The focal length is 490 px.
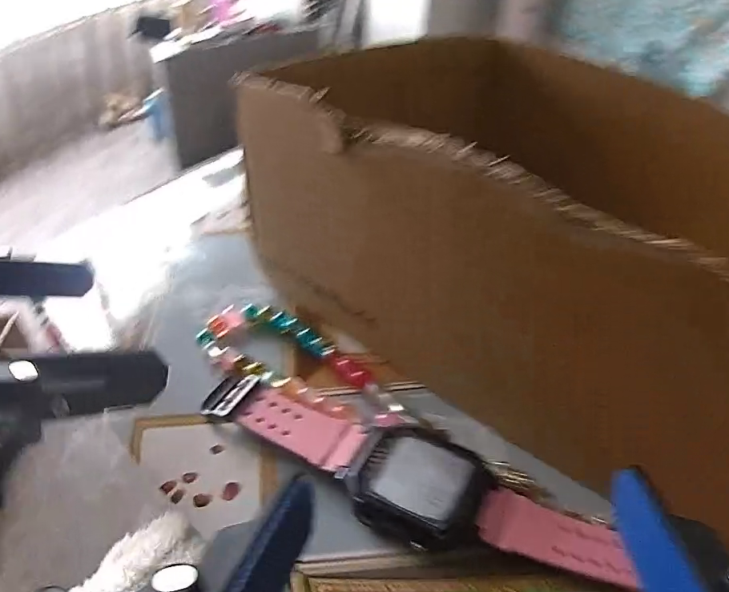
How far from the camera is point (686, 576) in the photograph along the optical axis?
58 millimetres

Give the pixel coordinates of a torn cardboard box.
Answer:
(618, 308)

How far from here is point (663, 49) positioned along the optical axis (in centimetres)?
161.3

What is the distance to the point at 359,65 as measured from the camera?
25.5 centimetres

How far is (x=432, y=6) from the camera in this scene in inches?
63.73

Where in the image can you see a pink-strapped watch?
(425, 484)

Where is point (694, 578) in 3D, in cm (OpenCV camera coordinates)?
(5.1, 4.6, 5.6)

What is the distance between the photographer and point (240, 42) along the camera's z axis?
137.0 cm

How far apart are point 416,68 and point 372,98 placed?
3.9 centimetres

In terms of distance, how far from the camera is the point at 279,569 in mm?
85

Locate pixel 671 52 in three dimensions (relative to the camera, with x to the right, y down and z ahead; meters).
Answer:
(1.206, -1.083, 1.595)

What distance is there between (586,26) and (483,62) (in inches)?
78.97

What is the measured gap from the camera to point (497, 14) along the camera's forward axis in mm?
1847

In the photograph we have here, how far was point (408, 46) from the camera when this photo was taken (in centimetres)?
27.1

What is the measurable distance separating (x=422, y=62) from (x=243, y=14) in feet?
5.43

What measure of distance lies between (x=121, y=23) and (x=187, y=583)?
2.65 m
